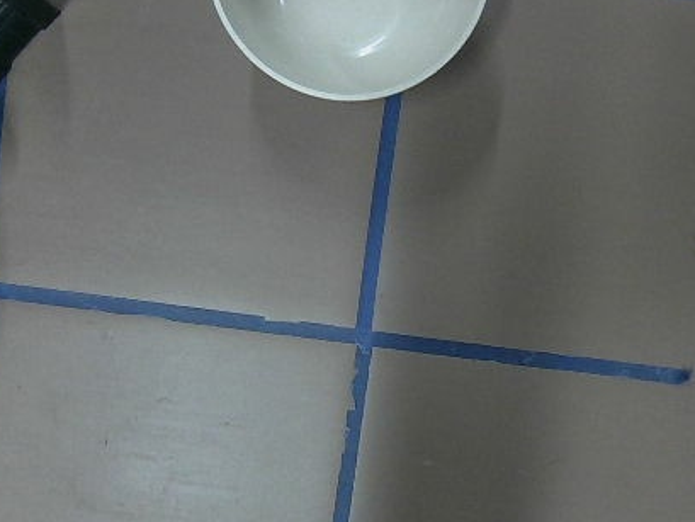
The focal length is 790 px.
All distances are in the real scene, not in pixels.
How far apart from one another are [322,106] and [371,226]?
8.0cm

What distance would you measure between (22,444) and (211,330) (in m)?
0.138

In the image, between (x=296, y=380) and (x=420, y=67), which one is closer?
(x=420, y=67)

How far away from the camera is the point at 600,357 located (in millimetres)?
487

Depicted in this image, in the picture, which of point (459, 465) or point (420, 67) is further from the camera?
point (459, 465)

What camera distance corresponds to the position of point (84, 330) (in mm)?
497

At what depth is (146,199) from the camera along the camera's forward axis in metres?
0.495

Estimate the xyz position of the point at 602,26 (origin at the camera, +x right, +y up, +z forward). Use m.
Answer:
(0.157, 0.145, 0.485)

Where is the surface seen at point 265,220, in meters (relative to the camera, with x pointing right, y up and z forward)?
(-0.050, 0.025, 0.494)

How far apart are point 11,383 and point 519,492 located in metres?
0.326

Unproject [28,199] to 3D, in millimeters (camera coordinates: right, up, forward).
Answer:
(-196, 37, 497)

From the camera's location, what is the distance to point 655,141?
484mm

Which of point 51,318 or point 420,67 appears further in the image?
point 51,318

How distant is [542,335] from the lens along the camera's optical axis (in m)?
0.489

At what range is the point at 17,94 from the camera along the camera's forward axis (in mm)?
496

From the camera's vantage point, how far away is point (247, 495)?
496 mm

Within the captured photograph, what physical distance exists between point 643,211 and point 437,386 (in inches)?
6.64

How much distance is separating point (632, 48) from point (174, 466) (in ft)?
1.269

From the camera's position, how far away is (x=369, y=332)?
0.493 m

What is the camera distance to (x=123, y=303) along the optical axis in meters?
0.496

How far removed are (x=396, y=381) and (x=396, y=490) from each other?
0.070 meters
